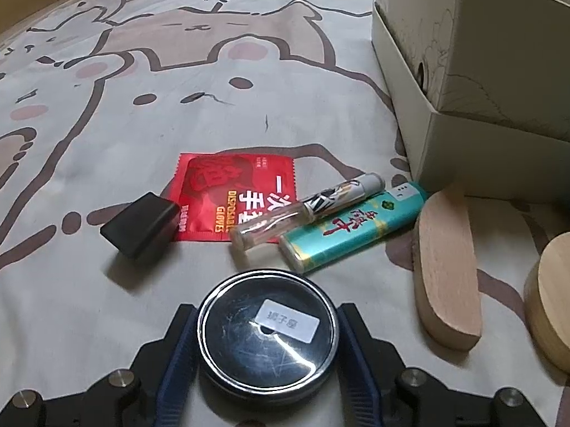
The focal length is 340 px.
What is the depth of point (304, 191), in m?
0.172
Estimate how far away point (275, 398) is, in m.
0.092
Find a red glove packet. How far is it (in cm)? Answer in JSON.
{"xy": [235, 196], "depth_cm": 16.7}
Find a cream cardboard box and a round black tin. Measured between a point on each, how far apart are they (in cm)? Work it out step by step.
Cream cardboard box: at (518, 68), depth: about 10.8 cm
Round black tin: at (266, 340), depth: about 10.3 cm
Gap in the image plane: about 15.4 cm
Depth gap = 10.8 - 10.3 = 0.5 cm
Total distance = sqrt(gap in the image plane^2 + depth gap^2) = sqrt(15.4^2 + 0.5^2) = 15.4 cm
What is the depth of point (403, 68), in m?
0.188
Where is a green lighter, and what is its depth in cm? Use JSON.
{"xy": [351, 229], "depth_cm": 14.5}
